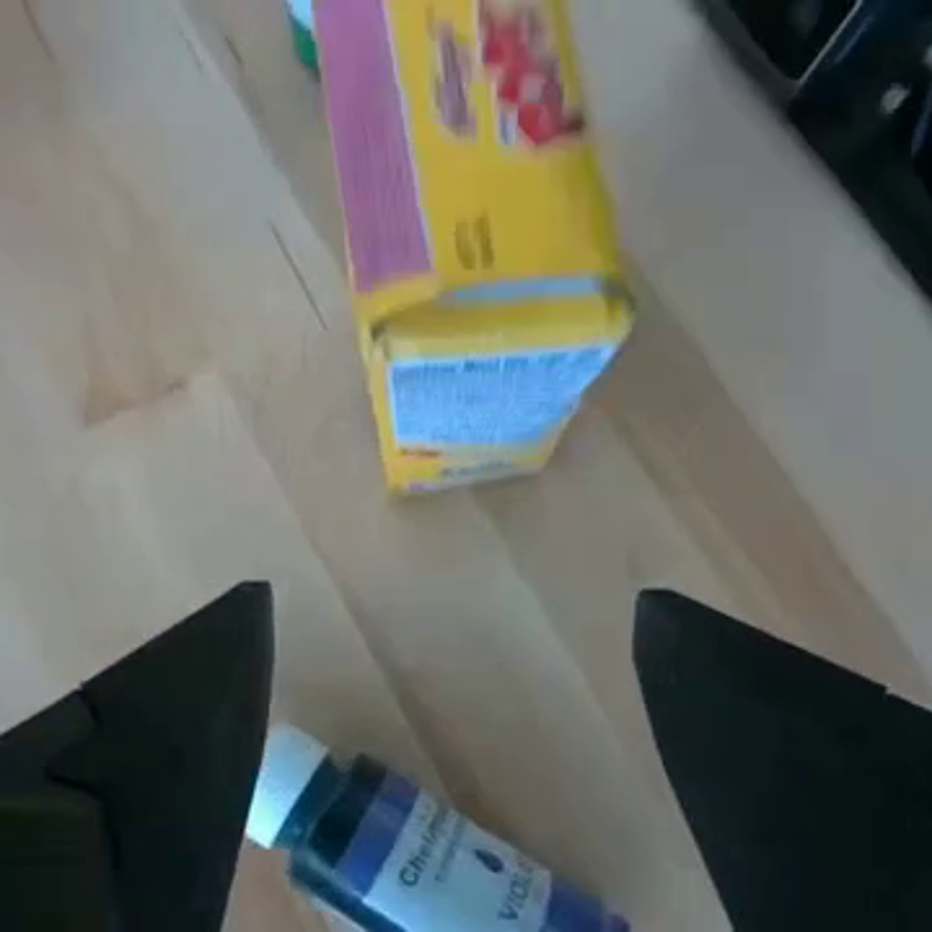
Would the tool's pointing direction hit within 3.1 centimeters of the small yellow cereal box at (480, 229)?
(A) No (B) Yes
-> (A)
